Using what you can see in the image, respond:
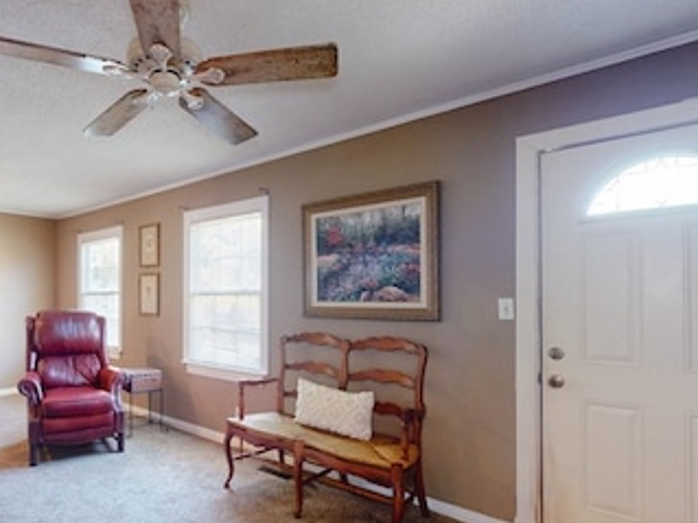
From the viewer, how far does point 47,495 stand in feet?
8.70

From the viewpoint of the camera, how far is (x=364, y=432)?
2.88 meters

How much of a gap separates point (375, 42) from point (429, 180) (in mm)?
996

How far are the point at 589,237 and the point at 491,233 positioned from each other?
44 cm

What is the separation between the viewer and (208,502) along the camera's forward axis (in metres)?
2.77

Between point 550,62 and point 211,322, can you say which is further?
point 211,322

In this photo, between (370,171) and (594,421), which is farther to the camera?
(370,171)

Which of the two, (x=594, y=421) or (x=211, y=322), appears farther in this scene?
(x=211, y=322)

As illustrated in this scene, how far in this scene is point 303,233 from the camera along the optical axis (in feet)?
12.0

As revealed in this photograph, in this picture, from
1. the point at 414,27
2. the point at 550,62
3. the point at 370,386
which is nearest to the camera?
the point at 414,27

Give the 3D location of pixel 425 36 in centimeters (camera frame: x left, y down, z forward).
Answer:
(-28, -97, 237)

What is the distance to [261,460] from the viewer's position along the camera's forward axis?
3.54 metres

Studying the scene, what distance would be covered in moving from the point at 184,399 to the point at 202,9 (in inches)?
135

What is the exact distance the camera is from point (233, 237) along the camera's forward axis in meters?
4.19

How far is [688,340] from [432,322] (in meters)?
1.11

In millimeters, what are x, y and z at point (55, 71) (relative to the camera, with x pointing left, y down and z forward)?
(1476, -957, 2282)

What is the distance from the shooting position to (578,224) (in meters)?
2.74

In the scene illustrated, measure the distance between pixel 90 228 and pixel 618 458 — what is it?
5396 mm

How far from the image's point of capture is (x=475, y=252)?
2.99m

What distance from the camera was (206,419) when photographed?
4.13m

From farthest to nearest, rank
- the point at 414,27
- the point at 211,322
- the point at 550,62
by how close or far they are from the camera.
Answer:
the point at 211,322, the point at 550,62, the point at 414,27

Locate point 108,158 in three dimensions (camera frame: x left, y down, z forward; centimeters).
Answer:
(194, -83, 370)

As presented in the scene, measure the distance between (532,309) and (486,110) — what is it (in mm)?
1100
